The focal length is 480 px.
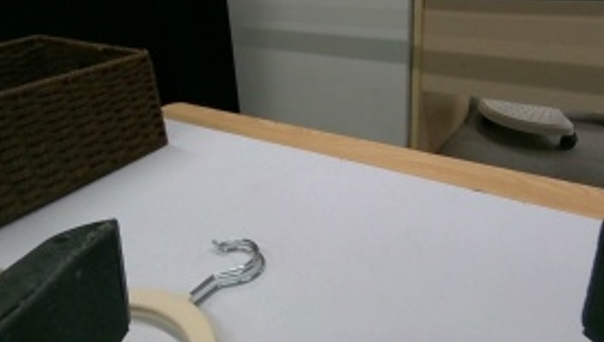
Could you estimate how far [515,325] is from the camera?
0.304m

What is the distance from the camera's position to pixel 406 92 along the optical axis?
5.204ft

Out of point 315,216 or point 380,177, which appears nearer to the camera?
point 315,216

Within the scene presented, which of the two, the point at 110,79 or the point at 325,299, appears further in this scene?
the point at 110,79

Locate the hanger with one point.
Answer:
(197, 334)

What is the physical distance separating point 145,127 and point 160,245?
0.210m

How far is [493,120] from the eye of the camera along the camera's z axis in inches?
73.79

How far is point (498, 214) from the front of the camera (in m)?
0.417

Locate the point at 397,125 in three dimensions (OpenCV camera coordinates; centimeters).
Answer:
(33.5, -15.7, 165.8)

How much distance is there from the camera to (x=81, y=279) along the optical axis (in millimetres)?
76

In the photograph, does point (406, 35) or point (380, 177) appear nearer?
point (380, 177)

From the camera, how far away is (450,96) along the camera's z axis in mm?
1856

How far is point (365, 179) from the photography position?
49.5 centimetres

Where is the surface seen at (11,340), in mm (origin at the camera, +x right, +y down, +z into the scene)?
(-37, 22, 60)

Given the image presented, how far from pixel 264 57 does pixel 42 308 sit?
1794 millimetres

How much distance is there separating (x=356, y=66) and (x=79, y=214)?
128.3 centimetres

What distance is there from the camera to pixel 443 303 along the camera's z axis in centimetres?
32.8

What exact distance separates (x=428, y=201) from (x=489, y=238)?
7.4 cm

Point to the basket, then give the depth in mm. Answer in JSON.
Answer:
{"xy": [3, 162], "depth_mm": 460}
